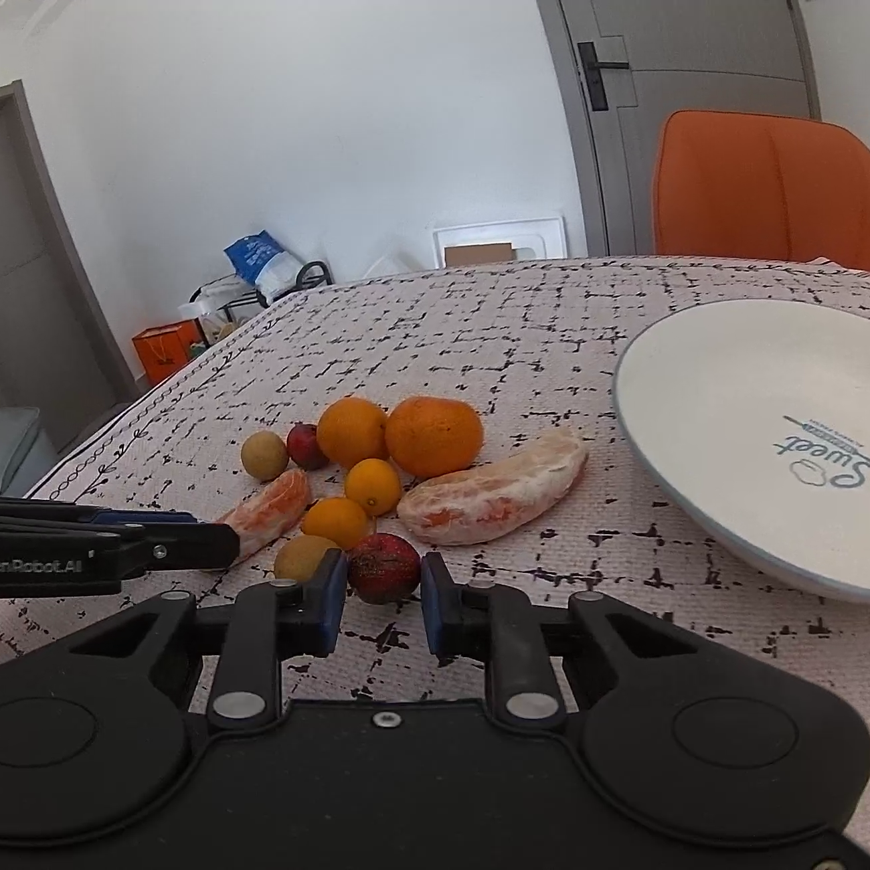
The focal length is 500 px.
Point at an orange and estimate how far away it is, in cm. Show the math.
Position in the image: (433, 436)
Edges: (385, 437), (482, 437)
Apparent span = 482 - 385 = 97 px
Physical span ≈ 4.3 cm
Distance from the camera = focal length · physical span / apparent span = 500 · 4.3 / 97 = 22.2 cm
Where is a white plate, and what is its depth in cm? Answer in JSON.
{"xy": [765, 412], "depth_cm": 19.2}
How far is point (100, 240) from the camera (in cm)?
218.5
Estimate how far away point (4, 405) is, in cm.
194.3
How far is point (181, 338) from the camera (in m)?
2.24
